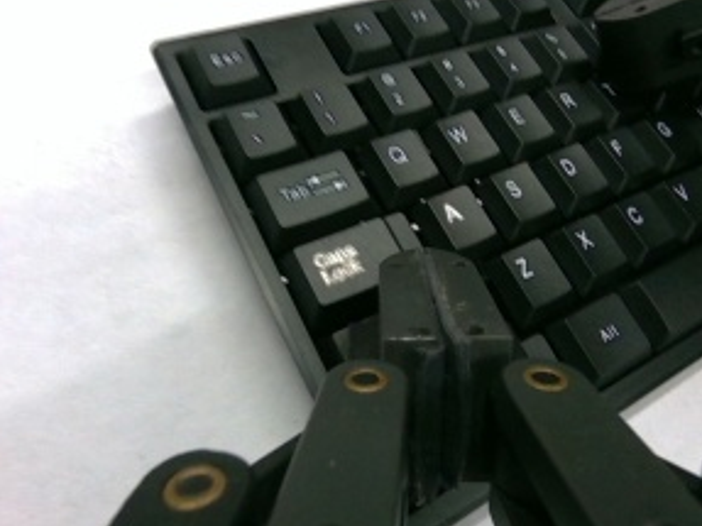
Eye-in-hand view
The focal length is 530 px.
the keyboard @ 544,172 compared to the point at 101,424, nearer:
point at 101,424
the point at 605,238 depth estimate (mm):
128
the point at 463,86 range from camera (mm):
139
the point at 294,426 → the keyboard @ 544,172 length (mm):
88
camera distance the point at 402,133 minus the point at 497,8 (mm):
-31
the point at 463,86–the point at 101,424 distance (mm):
117
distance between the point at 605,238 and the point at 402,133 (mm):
56
